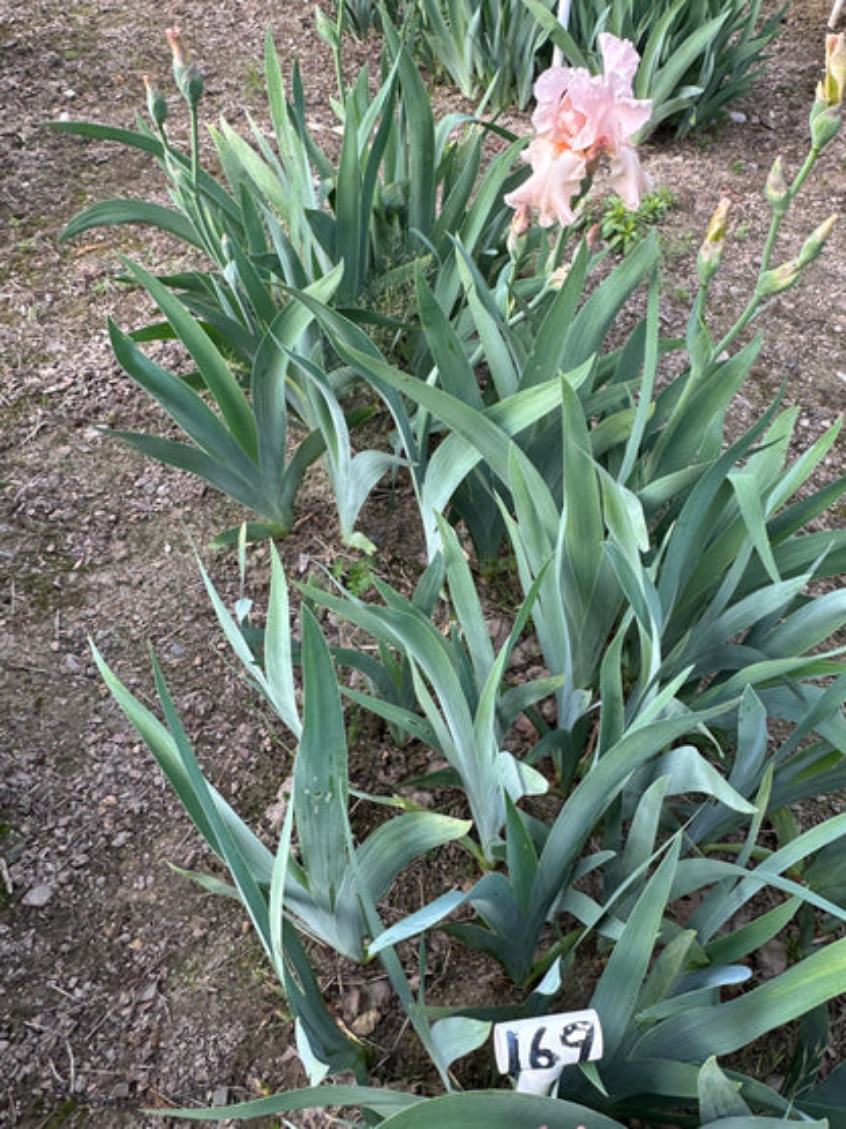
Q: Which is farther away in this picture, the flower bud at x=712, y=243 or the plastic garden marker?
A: flower bud
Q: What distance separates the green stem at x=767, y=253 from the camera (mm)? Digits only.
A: 956
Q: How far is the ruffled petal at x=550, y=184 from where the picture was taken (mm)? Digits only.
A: 1023
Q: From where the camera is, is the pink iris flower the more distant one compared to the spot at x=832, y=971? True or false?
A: True.
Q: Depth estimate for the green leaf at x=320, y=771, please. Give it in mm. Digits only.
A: 885
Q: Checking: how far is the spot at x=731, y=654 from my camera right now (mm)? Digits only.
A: 1070
